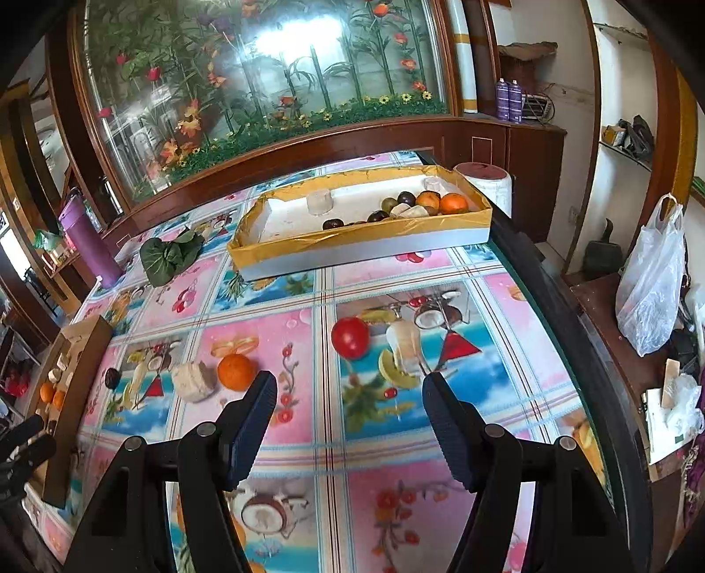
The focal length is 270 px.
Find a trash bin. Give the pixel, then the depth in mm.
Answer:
(489, 180), 870 mm

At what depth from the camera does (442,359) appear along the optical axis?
7.56 inches

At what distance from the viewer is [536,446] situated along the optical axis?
6.1 cm

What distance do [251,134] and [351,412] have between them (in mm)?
1322

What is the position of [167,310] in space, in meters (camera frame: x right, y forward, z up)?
(-0.243, 0.306, -0.008)

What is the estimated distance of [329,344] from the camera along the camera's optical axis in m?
0.22

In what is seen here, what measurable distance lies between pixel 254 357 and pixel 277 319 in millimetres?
45

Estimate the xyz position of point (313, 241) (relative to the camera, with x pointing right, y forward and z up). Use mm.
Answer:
(-34, 261, 62)

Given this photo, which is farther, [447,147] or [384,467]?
[447,147]

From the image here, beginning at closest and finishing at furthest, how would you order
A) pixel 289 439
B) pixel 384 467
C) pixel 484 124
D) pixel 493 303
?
pixel 384 467 < pixel 289 439 < pixel 493 303 < pixel 484 124

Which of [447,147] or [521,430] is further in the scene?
[447,147]

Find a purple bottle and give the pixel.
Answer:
(83, 238)

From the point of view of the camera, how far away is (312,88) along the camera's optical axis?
0.94 meters

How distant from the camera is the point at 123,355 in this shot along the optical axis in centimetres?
26.4

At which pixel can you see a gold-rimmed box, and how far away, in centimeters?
[352, 240], 26.4 centimeters

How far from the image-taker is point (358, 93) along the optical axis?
0.98m

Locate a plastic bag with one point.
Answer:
(651, 282)

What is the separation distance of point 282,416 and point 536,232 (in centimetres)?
164.2

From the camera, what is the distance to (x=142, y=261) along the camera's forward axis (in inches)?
13.49

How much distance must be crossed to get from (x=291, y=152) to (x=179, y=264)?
91.1 centimetres

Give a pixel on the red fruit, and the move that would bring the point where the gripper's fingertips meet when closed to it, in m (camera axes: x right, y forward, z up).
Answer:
(350, 337), offset (0.000, 0.068, 0.012)

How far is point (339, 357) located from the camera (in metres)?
0.21
